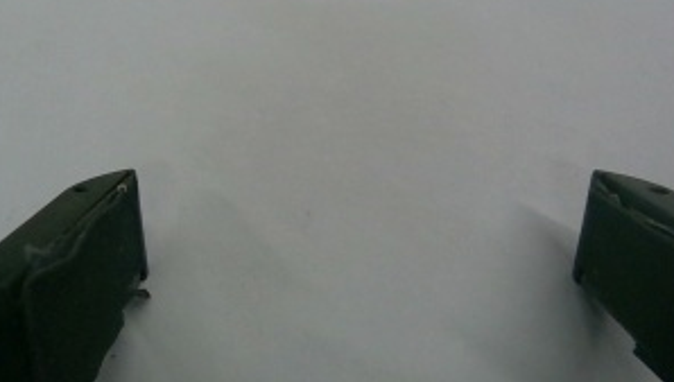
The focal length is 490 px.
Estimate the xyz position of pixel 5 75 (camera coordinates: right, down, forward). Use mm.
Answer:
(-83, -29, 118)

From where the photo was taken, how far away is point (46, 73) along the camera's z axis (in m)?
0.119

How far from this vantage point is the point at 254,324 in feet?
0.316

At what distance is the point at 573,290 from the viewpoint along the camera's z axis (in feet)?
0.312

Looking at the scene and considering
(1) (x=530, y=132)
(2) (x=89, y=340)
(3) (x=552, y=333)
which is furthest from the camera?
(1) (x=530, y=132)

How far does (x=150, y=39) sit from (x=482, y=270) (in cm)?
9.9

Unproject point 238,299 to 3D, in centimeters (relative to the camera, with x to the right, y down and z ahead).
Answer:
(-2.0, 2.1, 9.8)

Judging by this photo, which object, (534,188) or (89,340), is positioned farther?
(534,188)

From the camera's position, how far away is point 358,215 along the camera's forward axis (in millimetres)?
107

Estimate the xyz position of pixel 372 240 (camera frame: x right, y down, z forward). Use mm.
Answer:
(7, 10, 105)

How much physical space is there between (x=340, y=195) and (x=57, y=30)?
8.8cm

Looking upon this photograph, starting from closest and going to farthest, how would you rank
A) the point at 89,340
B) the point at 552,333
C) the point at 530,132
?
the point at 89,340, the point at 552,333, the point at 530,132

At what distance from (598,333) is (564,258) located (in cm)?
1.8

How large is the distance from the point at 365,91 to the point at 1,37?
96 mm

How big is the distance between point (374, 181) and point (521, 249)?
34mm

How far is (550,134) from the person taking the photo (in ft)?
0.390

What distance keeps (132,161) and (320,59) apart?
0.052 m

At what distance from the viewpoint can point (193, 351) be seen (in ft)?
0.307

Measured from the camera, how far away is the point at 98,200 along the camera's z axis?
0.241 ft

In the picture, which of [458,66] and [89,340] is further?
[458,66]

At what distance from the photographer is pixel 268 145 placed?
0.369 feet

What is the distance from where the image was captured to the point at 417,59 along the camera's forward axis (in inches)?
4.94
